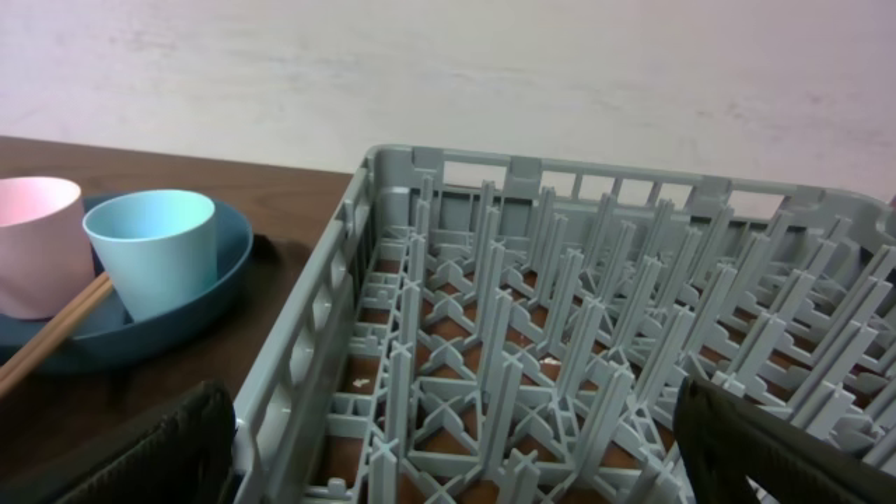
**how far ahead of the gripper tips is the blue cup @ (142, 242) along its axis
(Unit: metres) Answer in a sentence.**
The axial distance from the jaws to the blue cup @ (142, 242) is 0.176 metres.

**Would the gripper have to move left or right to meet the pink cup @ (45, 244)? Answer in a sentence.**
With the gripper as reference, the pink cup @ (45, 244) sits to the left.

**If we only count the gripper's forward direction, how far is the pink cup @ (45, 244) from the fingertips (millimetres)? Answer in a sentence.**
Only counting the approach direction, the pink cup @ (45, 244) is forward of the fingertip plane by 191 millimetres.

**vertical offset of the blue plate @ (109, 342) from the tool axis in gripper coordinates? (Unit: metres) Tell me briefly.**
Move 0.088 metres down.

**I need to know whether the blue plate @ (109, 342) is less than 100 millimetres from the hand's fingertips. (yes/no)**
no

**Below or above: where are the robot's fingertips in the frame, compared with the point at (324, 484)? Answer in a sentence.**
The robot's fingertips appear above the point at (324, 484) in the frame.

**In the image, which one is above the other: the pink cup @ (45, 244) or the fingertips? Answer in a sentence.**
In the image, the pink cup @ (45, 244) is above the fingertips.

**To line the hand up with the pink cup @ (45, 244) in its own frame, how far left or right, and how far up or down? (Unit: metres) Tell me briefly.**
You'd move 0.258 metres to the left and 0.046 metres down.

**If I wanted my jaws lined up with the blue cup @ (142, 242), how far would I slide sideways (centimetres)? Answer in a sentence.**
Laterally, the blue cup @ (142, 242) lies away from the gripper tips by 18.3 centimetres to the left.

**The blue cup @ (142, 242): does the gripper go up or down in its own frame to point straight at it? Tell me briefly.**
You'd move down.

